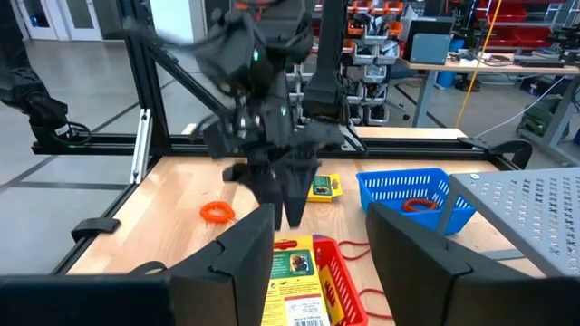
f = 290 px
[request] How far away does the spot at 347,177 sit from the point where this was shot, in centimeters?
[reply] Maybe 57.7 centimeters.
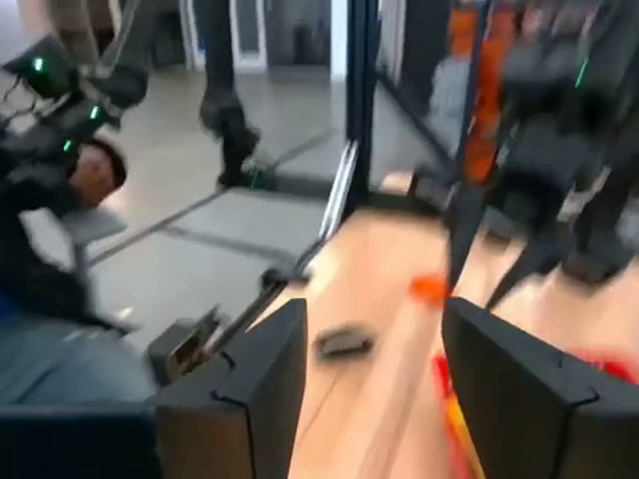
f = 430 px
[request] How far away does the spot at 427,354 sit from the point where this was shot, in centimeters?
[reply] Maybe 41.4 centimeters.
